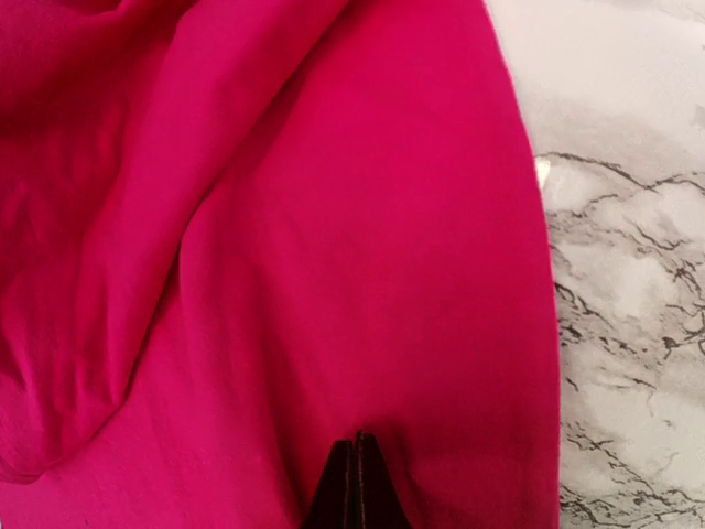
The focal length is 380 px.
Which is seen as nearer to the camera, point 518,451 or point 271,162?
point 518,451

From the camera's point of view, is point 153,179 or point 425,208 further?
point 153,179

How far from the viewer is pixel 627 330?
0.076 meters

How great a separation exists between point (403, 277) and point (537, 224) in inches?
1.40

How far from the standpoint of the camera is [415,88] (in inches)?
3.76

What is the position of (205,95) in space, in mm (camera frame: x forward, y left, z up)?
(107, 43, 52)

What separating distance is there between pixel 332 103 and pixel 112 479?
173 millimetres

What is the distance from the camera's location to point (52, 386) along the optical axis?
0.393 ft

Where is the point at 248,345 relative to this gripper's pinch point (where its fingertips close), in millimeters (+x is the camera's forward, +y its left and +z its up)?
(10, 28, 28)

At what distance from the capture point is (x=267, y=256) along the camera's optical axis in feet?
0.345

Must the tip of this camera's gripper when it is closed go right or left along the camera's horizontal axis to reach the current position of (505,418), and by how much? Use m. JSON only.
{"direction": "right", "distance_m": 0.038}

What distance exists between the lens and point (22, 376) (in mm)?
117

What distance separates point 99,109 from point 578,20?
17.1 cm

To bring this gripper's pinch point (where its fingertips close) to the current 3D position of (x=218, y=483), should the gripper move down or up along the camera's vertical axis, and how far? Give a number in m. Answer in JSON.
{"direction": "down", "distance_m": 0.021}

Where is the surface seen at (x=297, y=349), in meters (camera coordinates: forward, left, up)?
(0.100, 0.012, -0.024)

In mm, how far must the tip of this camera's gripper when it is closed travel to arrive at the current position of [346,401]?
15

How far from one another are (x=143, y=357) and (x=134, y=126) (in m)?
0.085

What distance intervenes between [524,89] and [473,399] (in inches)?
3.26

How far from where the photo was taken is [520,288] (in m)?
0.083

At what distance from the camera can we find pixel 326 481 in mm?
70

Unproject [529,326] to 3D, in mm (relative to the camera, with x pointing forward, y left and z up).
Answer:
(81, -44, -15)

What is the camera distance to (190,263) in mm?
107

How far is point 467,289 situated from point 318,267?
3.9 centimetres

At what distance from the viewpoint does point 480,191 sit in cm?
8.7

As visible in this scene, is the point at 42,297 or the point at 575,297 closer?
the point at 575,297
